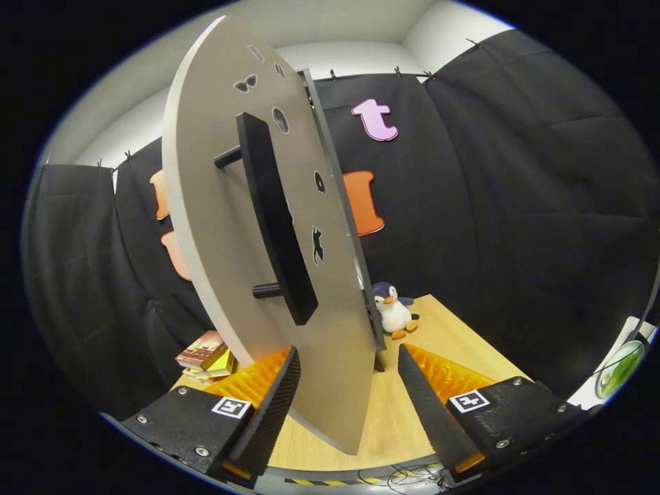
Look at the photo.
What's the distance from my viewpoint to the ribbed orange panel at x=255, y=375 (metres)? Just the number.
0.101
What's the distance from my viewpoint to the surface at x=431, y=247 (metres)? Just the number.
0.852
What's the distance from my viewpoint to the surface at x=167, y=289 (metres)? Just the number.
0.901
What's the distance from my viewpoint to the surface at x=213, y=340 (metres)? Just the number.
0.678
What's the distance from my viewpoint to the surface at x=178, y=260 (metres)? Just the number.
0.873
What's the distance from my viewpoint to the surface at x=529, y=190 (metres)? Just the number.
0.530
